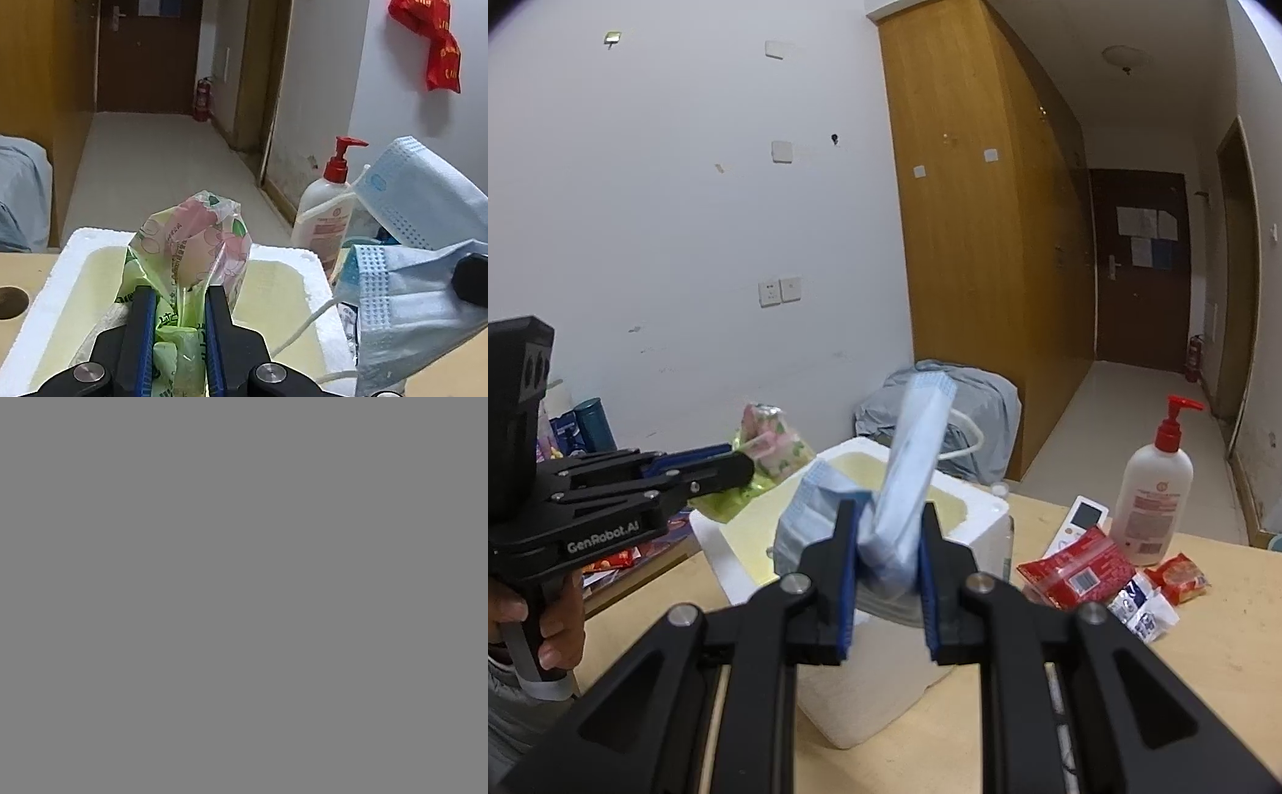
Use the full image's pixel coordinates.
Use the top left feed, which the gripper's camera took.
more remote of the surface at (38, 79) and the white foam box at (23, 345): The surface at (38, 79).
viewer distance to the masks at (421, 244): 15.7cm.
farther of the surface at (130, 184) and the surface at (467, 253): The surface at (130, 184).
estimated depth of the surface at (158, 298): 11.5cm.
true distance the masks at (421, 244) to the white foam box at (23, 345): 19.1cm.
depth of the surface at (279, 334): 25.5cm.
